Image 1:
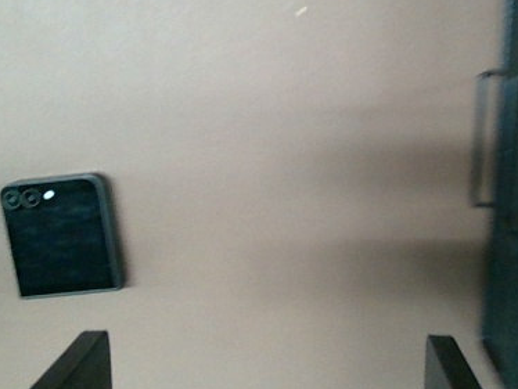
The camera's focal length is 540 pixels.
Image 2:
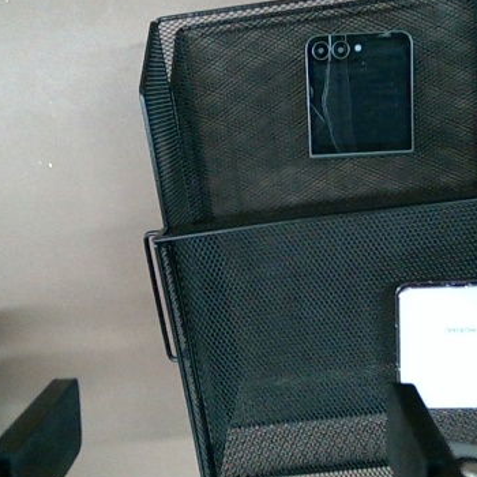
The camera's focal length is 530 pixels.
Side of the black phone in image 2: right.
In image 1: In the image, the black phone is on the left.
